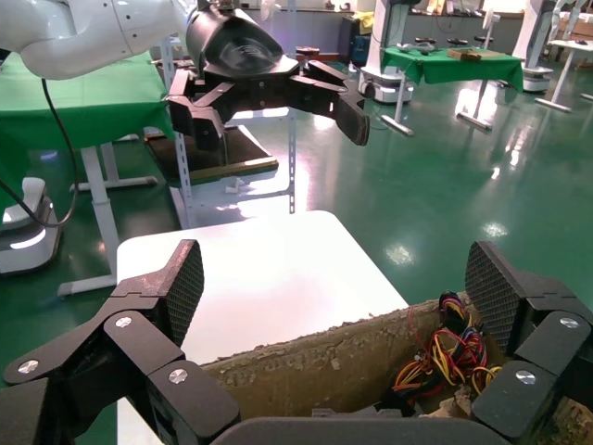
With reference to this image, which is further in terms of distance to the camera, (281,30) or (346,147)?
(281,30)

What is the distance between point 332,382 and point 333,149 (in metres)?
3.10

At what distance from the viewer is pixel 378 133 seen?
12.430 ft

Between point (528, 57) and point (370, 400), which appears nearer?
point (370, 400)

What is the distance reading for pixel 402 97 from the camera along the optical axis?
385.5cm

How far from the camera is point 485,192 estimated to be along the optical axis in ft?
9.27

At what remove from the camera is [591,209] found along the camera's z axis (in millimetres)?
2655

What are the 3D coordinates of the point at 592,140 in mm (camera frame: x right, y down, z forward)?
(2859, -792, 3793)

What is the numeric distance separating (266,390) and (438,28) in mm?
7613

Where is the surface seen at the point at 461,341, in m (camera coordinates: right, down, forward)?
(0.179, 0.129, 0.429)

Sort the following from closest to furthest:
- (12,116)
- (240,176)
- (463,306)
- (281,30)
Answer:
(463,306), (12,116), (240,176), (281,30)

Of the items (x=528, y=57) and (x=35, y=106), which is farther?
(x=528, y=57)

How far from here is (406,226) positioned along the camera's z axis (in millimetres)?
2457

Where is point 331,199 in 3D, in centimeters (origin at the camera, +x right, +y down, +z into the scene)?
(23.8, -15.3, 273.8)

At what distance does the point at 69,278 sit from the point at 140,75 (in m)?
0.95

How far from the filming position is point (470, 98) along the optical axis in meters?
4.76

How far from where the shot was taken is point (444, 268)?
6.946 ft

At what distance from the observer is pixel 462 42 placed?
6907 mm

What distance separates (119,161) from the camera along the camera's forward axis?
287.0cm

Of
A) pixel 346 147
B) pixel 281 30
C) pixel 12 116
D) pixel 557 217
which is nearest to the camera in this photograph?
pixel 12 116

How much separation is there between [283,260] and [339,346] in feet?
1.79

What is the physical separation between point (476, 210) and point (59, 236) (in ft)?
8.07

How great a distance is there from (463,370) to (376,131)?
11.799 feet
